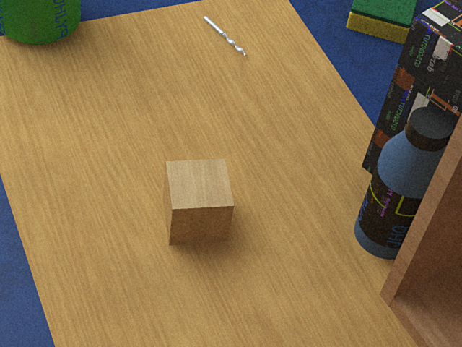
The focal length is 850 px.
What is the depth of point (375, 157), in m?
0.701
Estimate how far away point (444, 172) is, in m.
0.523
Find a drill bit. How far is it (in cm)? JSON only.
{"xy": [224, 35], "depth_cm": 80.3}
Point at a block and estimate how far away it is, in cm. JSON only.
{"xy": [197, 202], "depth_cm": 61.9}
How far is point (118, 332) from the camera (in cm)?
59.5
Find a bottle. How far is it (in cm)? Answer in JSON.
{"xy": [401, 181], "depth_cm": 59.5}
